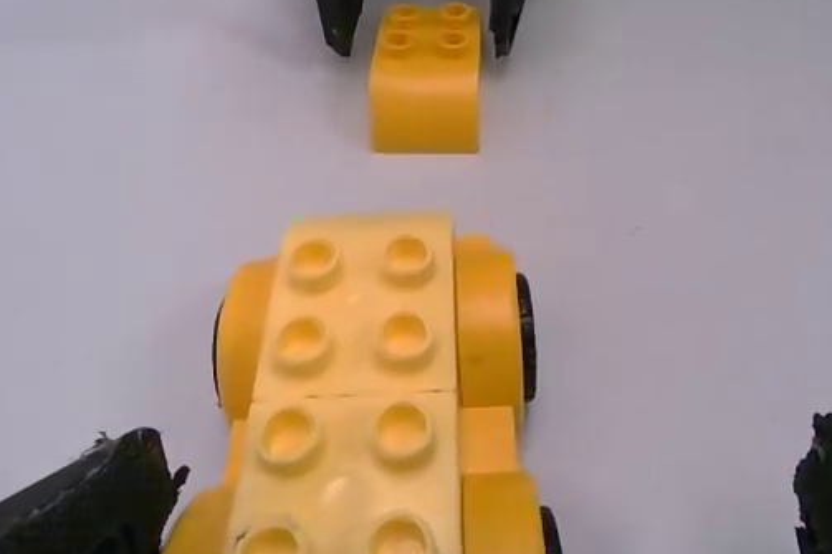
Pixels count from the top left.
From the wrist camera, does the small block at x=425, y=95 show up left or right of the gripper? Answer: left
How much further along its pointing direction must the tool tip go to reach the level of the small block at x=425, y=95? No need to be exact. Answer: 0.11 metres
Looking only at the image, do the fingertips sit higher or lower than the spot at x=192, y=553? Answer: higher
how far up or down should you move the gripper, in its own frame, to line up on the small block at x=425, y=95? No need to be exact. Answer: up: 0.03 metres
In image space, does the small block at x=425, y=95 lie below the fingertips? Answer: no
